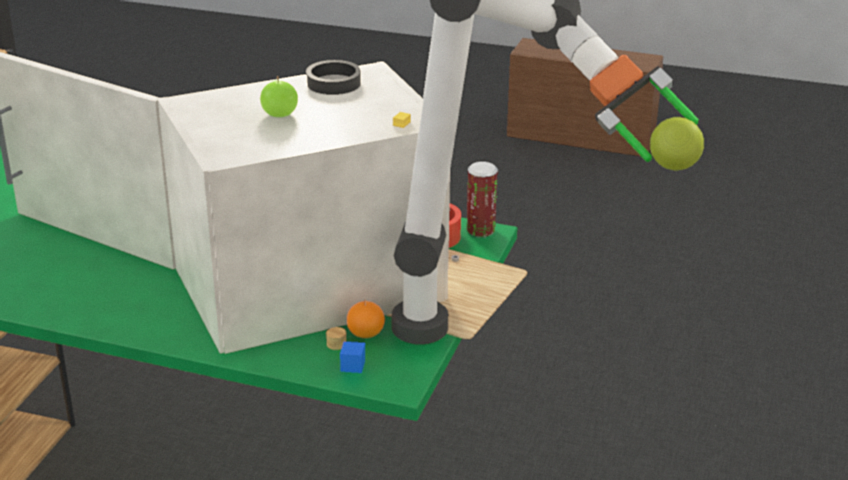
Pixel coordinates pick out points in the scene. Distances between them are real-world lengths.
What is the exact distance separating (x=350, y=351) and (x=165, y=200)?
0.449 meters

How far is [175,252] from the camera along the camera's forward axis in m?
2.248

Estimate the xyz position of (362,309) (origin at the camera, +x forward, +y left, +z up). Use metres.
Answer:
(2.072, 0.099, -0.112)

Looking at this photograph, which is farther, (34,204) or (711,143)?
(711,143)

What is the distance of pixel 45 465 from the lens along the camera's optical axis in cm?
324.2

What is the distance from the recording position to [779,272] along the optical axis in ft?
13.303

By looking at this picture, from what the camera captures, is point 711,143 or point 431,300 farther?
point 711,143

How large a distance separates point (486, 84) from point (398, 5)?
0.696 m

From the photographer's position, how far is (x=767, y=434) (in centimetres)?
336.2

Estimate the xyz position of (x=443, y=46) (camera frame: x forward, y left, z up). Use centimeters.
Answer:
(183.0, -2.8, 27.5)

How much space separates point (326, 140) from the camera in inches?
78.03

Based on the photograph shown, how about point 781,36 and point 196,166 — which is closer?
point 196,166

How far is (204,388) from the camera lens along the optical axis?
352.1 cm

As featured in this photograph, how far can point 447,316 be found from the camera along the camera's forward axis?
6.862 feet

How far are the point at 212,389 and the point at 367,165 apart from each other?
1680 mm

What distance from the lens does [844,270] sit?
160.12 inches

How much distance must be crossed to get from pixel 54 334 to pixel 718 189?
9.644 feet

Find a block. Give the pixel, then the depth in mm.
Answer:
[401, 119], 2014 mm
